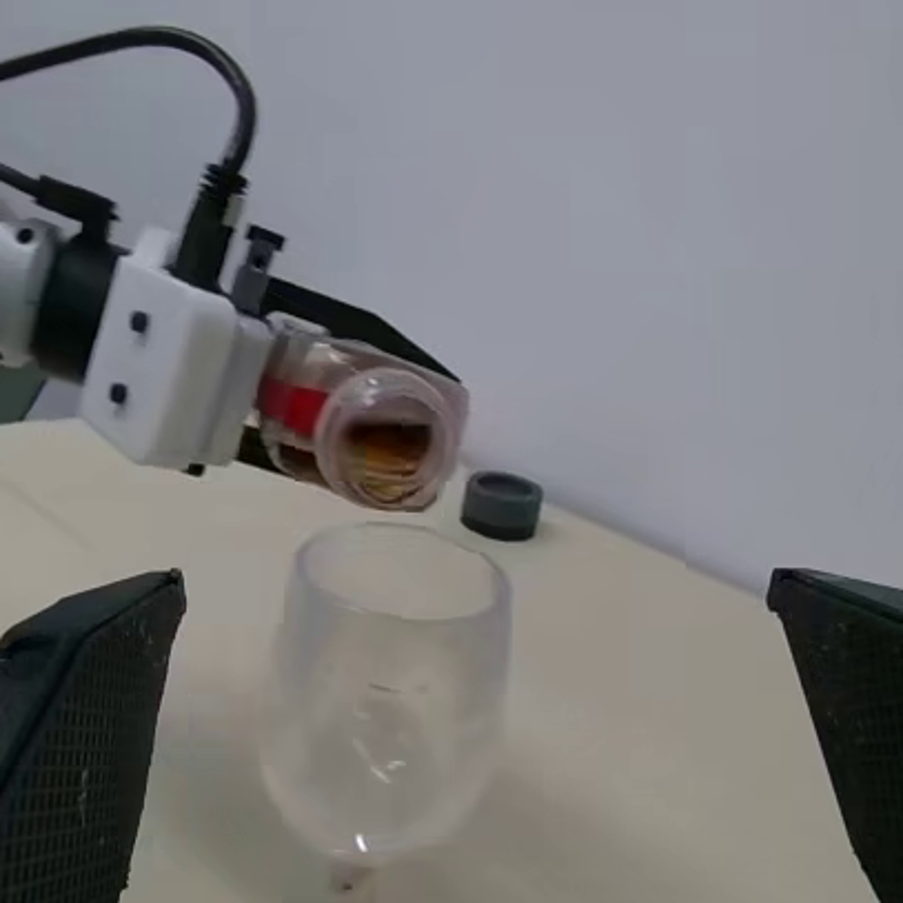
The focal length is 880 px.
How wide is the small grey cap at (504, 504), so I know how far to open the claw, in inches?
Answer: About 2.3in
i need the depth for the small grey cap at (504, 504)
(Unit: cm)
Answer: About 65.4cm
